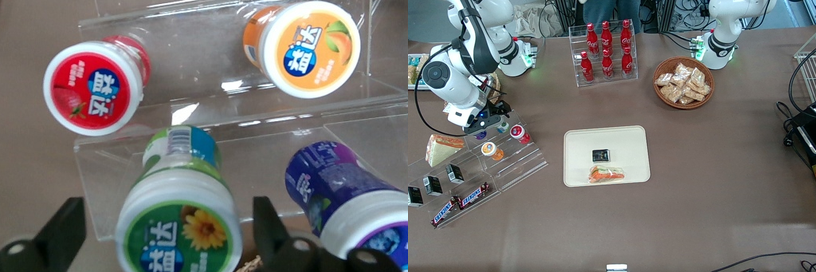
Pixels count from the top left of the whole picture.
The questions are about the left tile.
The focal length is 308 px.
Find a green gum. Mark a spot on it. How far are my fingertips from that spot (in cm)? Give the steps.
Where the fingertips would meet: at (171, 202), depth ≈ 15.5 cm
Green gum: at (178, 220), depth ≈ 12.5 cm
Ahead = object depth − fingertip depth = 12.5 − 15.5 = -3.0 cm
Right of the fingertips ≈ 0.5 cm
Down from the fingertips ≈ -0.3 cm
Distance = √(ahead² + right² + down²) = √((-3.0)² + 0.5² + (-0.3)²) = 3.1 cm
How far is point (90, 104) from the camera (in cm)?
17.6
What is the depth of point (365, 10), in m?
0.323
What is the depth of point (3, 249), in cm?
9.7
